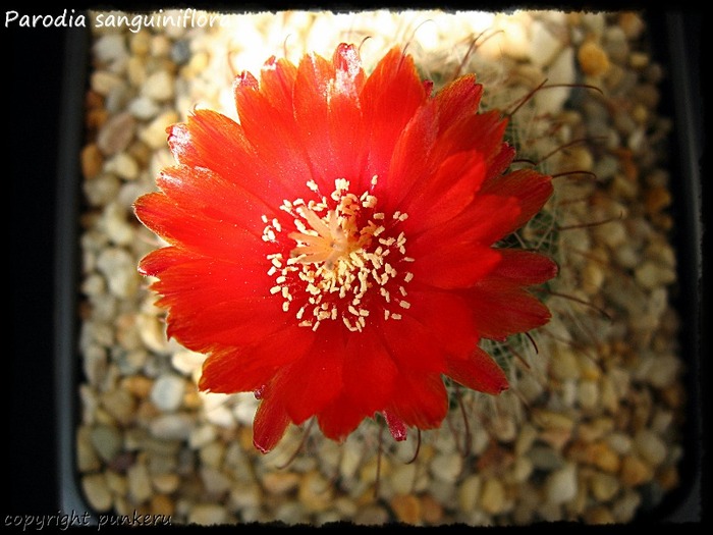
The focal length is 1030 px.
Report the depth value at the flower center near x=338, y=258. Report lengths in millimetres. I'd estimate 102 millimetres.
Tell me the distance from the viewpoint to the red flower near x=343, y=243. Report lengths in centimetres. 10.1 centimetres from the camera.
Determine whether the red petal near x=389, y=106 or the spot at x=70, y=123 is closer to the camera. The red petal near x=389, y=106 is the nearer one.
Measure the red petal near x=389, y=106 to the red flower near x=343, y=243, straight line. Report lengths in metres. Approximately 0.014 metres.
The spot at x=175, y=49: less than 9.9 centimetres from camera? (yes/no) No.
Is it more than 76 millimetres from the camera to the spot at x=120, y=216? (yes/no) Yes.
